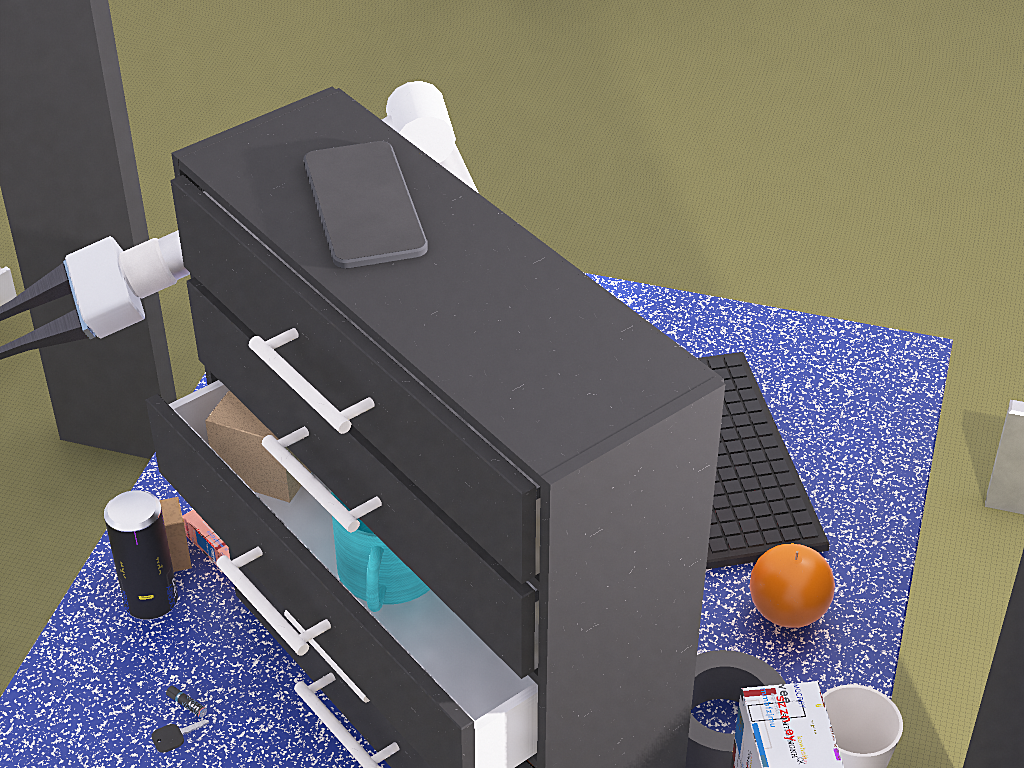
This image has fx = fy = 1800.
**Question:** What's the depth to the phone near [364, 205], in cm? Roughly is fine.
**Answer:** Seen from the camera, the phone near [364, 205] lies at a depth of 137 cm.

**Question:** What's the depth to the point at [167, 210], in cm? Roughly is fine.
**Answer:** Seen from the camera, the point at [167, 210] lies at a depth of 367 cm.

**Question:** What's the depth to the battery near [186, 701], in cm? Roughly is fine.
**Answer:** Seen from the camera, the battery near [186, 701] lies at a depth of 167 cm.

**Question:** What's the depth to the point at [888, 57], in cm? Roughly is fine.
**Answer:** Seen from the camera, the point at [888, 57] lies at a depth of 410 cm.

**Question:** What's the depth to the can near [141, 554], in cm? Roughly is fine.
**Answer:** Seen from the camera, the can near [141, 554] lies at a depth of 169 cm.

